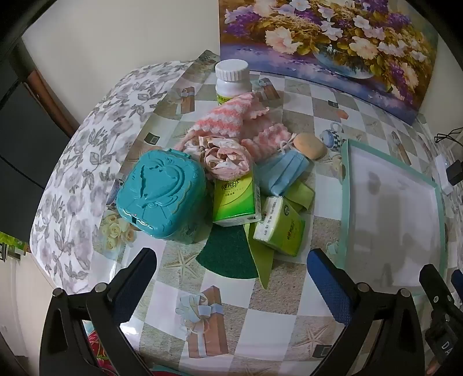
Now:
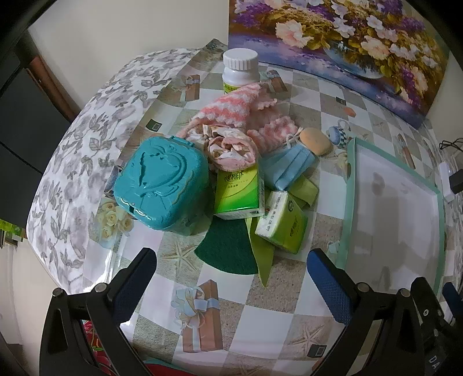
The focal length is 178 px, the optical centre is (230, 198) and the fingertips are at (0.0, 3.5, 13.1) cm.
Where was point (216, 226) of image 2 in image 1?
[216, 233]
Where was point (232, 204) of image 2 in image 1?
[230, 211]
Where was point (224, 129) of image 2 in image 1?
[219, 139]
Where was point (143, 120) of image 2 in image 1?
[141, 133]
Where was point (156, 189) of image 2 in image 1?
[156, 200]
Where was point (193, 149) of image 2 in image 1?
[190, 160]
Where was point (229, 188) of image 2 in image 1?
[226, 196]
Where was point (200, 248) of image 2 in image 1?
[201, 255]
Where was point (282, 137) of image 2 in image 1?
[276, 144]
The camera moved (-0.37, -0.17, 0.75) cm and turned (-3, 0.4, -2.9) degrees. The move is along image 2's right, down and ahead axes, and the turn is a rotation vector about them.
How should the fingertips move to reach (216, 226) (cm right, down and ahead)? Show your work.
Match in image 1: (216, 233)
Lens distortion: small
With the camera's turn undone = (216, 233) rotated by (3, -0.4, 2.9) degrees = (213, 223)
Parallax in x = 213 - 216 = -3 px, too small to triangulate
Depth by eye ≈ 18.6 cm
Right of the camera = (x - centre x) * depth / focal length = (216 - 230) * 18.6 / 178 = -1.5 cm
Down from the camera = (y - centre y) * depth / focal length = (226 - 198) * 18.6 / 178 = 2.9 cm
Offset = (right, down, depth) - fingertips = (-1.5, 2.9, 18.6) - (0.0, 3.5, 13.1) = (-1.5, -0.6, 5.5) cm
Would the fingertips close on that exact spot? no
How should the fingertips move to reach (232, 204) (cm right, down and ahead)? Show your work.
Match in image 1: (230, 211)
Lens distortion: small
With the camera's turn undone = (230, 211) rotated by (3, -0.4, 2.9) degrees = (228, 202)
Parallax in x = 228 - 232 = -4 px, too small to triangulate
Depth by eye ≈ 16.2 cm
Right of the camera = (x - centre x) * depth / focal length = (232 - 230) * 16.2 / 178 = 0.2 cm
Down from the camera = (y - centre y) * depth / focal length = (204 - 198) * 16.2 / 178 = 0.5 cm
Offset = (right, down, depth) - fingertips = (0.2, 0.5, 16.2) - (0.0, 3.5, 13.1) = (0.2, -3.0, 3.1) cm
Would the fingertips close on that exact spot? no
